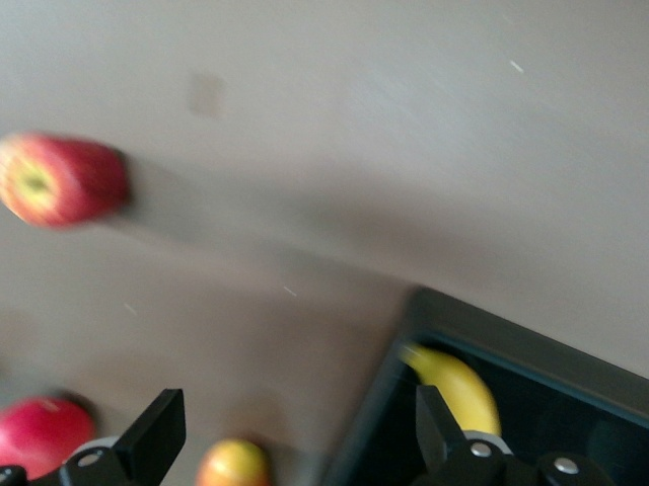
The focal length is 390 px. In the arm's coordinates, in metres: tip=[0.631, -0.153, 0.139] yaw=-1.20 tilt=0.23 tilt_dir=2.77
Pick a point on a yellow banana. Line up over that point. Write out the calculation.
Yellow banana: pixel (470, 400)
Going straight down, the gripper lands at: (343, 278)
Error right in the image ≈ 0.094 m
Error up in the image ≈ -0.076 m
Image right, in the arm's axes = (cos(yaw), sin(yaw)) = (cos(-1.20), sin(-1.20)) = (0.362, -0.932)
Image up, in the arm's axes = (-sin(yaw), cos(yaw)) = (0.932, 0.362)
Move = error right · image right + error up · image up = 0.094 · (0.362, -0.932) + (-0.076) · (0.932, 0.362) = (-0.037, -0.115) m
Target = tip + move = (0.631, -0.153) + (-0.037, -0.115) = (0.594, -0.268) m
Length of the move = √((-0.037)² + (-0.115)²) = 0.121 m
Lined up before the move (within 0.02 m)? 0.121 ≥ 0.02, so no
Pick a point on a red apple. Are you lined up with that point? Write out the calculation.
Red apple: pixel (44, 429)
Going straight down, the gripper lands at: (343, 278)
Error right in the image ≈ -0.250 m
Error up in the image ≈ -0.127 m
Image right, in the arm's axes = (cos(yaw), sin(yaw)) = (cos(-1.20), sin(-1.20)) = (0.362, -0.932)
Image up, in the arm's axes = (-sin(yaw), cos(yaw)) = (0.932, 0.362)
Move = error right · image right + error up · image up = -0.250 · (0.362, -0.932) + (-0.127) · (0.932, 0.362) = (-0.209, 0.187) m
Target = tip + move = (0.631, -0.153) + (-0.209, 0.187) = (0.422, 0.034) m
Length of the move = √((-0.209)² + 0.187²) = 0.280 m
Lined up (within 0.02 m)? 0.280 ≥ 0.02, so no
